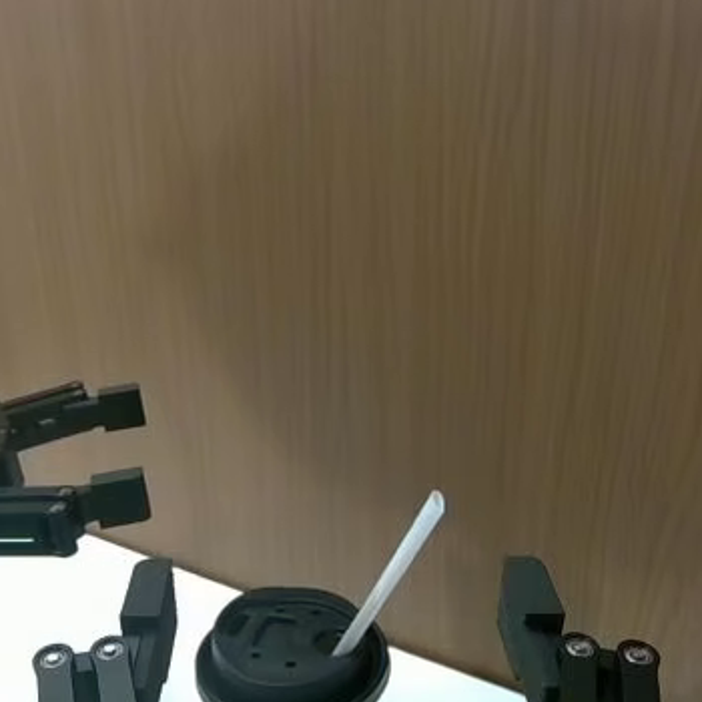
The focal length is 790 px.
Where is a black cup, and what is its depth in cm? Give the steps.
Pixel: (273, 686)
Endpoints: (196, 679), (388, 656)
Apparent span = √((388 − 196)² + (679 − 656)²) = 193 px
Physical span ≈ 8.7 cm
Depth = focal length × physical span ÷ apparent span = 790 × 8.7 ÷ 193 = 35.6 cm
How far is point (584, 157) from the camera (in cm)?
35.6
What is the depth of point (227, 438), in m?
0.55
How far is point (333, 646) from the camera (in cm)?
35.5
